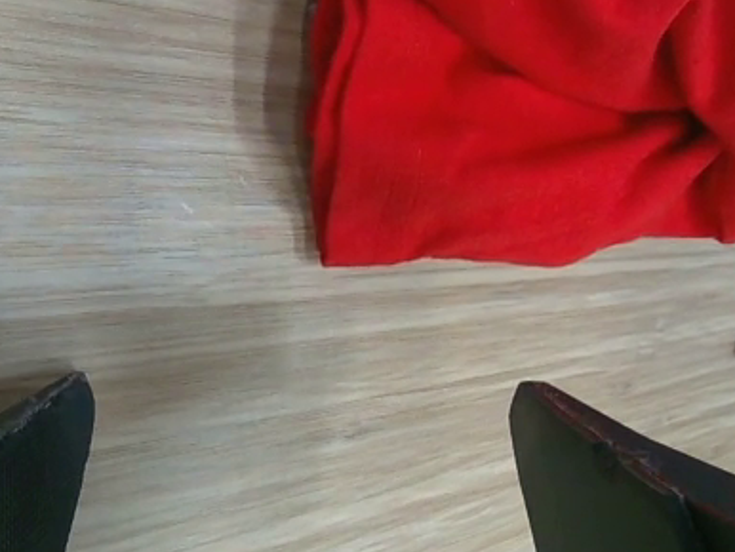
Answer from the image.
[INFO] the large bright red soft t-shirt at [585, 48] lateral side relative to the gripper: Right
[INFO] the large bright red soft t-shirt forward offset from the fingertips along the tool axis: 2.6 in
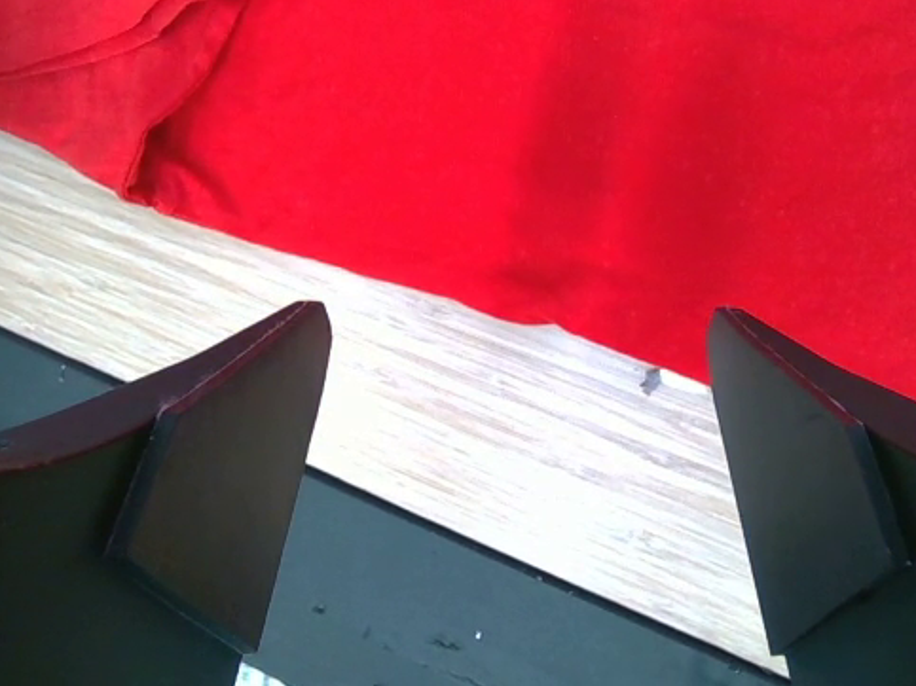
[INFO] the red cloth at [613, 61] lateral side relative to the gripper: Right
[INFO] the red cloth at [613, 61] forward offset from the fingertips along the tool axis: 4.4 in
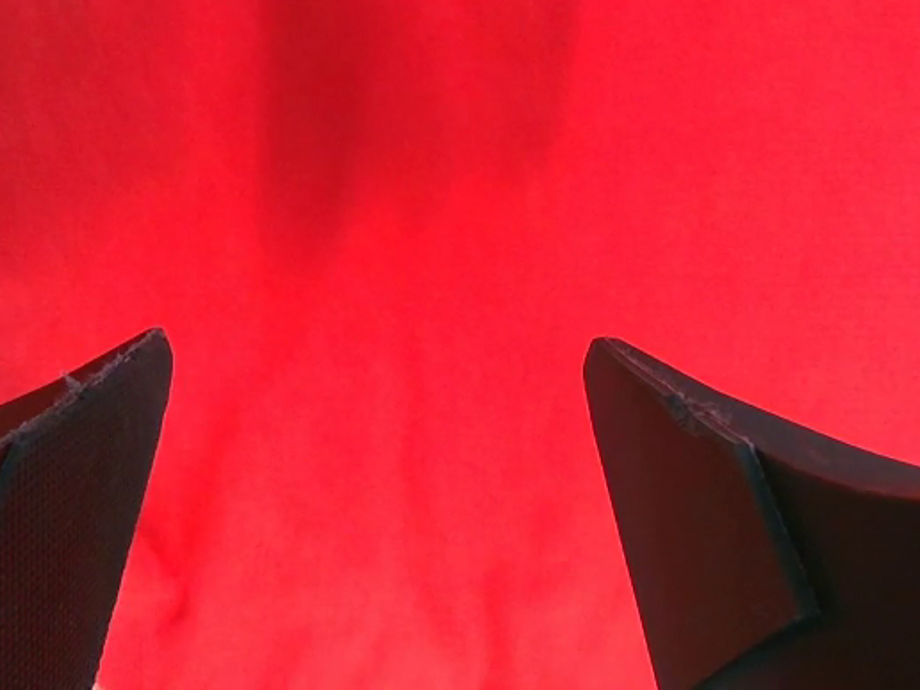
[INFO] the bright red t-shirt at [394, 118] forward offset from the fingertips along the tool axis: 2.7 in
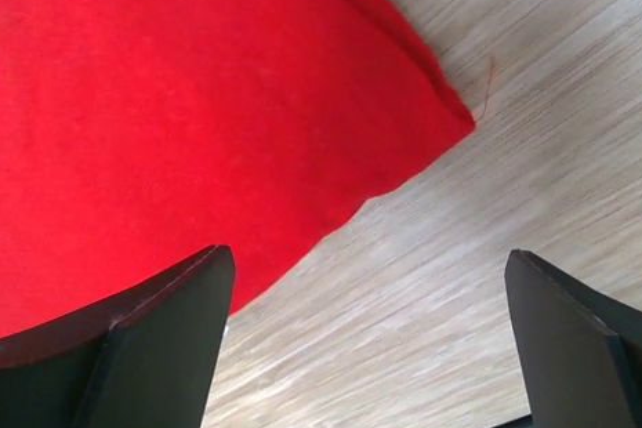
[INFO] the red cloth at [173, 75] forward offset from the fingertips along the tool axis: 2.7 in
